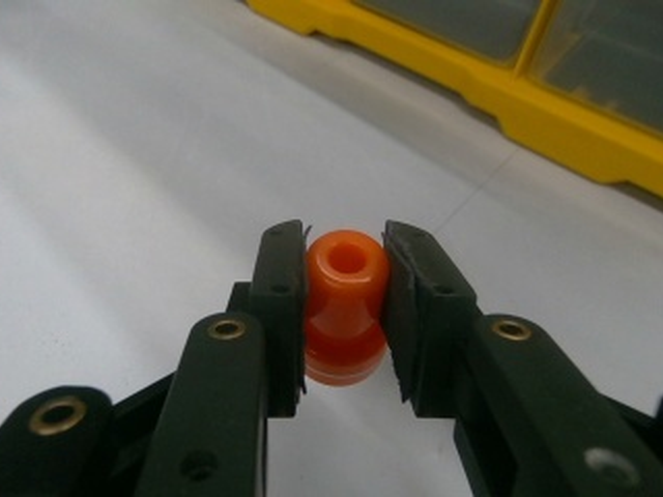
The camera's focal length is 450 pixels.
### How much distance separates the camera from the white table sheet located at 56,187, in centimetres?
approx. 19.6 centimetres

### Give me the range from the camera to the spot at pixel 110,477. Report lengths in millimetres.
approx. 57 millimetres

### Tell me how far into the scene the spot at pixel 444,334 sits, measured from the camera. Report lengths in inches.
approx. 3.0 inches

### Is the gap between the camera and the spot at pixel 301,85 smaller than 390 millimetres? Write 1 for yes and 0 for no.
1

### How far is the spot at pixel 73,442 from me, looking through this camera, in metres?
approx. 0.052 metres

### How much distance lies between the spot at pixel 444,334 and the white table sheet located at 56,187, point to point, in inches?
approx. 7.5 inches

